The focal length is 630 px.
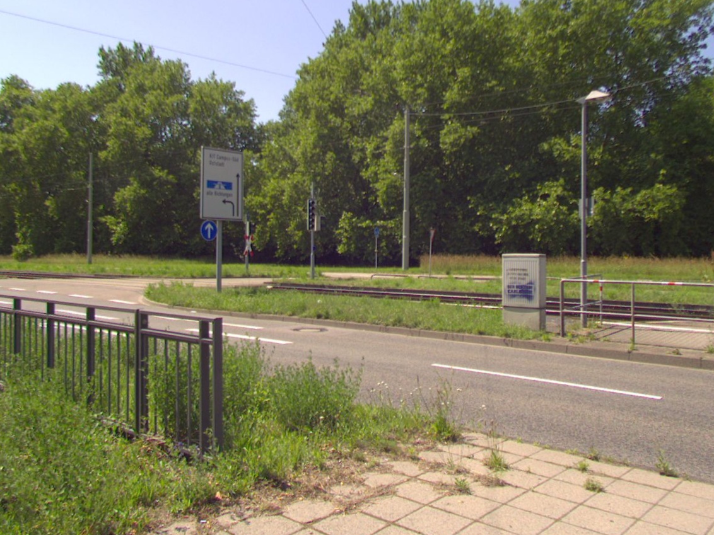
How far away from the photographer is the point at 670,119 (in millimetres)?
44451

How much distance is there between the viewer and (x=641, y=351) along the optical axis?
10105 mm

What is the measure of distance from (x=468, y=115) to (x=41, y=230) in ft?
167

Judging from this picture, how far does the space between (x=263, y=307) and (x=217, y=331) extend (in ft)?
9.98

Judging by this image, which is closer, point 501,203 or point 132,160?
point 501,203

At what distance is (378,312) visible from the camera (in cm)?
1457

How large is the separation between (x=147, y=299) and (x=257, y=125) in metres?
60.2

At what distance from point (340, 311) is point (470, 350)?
166 inches

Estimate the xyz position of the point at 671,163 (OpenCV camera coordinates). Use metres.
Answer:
(22.23, -7.16, 44.82)

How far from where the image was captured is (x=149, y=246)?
68.9 meters

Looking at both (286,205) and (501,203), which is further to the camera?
(286,205)

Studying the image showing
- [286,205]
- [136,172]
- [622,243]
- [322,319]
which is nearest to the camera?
[322,319]

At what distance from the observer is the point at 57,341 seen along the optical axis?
8.73 meters

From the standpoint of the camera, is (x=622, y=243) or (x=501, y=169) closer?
(x=622, y=243)

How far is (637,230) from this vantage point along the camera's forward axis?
142 ft

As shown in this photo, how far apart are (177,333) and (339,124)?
4321 centimetres

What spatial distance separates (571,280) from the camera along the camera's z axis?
1162cm

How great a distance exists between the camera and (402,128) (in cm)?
4583

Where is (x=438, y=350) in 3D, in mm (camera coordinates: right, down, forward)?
(1398, 1379, 10875)

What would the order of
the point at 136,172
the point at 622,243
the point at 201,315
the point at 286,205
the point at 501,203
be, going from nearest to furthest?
the point at 201,315
the point at 622,243
the point at 501,203
the point at 286,205
the point at 136,172

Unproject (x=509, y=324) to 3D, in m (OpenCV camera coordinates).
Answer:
(2.87, 1.04, 11.97)

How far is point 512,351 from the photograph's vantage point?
36.2ft

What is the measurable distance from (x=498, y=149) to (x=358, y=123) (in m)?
13.0
